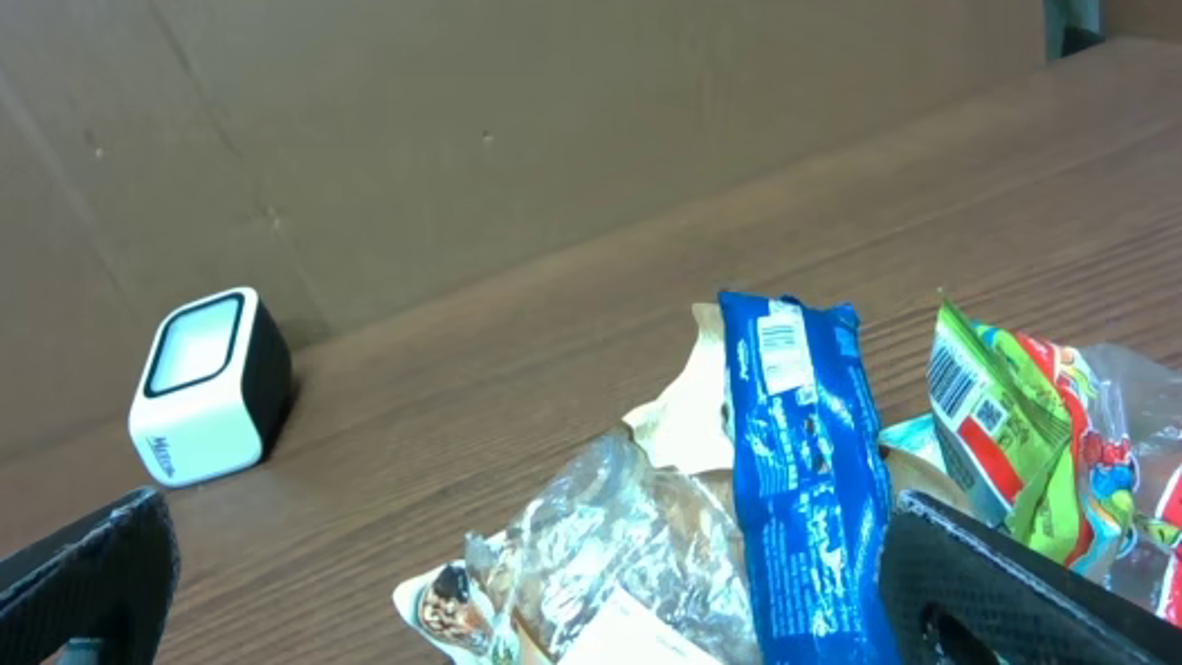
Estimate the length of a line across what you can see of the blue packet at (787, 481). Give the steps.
Physical size ~ 5.1 cm
Edge pixels: (733, 485), (885, 474)
Apparent size = sqrt((885 - 733)**2 + (485 - 474)**2) = 152 px
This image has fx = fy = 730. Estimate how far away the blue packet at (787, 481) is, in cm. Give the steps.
Distance from the camera = focal length * physical size / apparent size = 730 * 5.1 / 152 = 24.5 cm
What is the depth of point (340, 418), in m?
0.53
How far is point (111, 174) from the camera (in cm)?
59.9
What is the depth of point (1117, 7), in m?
0.61
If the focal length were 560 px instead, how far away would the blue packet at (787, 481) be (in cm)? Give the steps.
Distance from the camera = focal length * physical size / apparent size = 560 * 5.1 / 152 = 18.8 cm
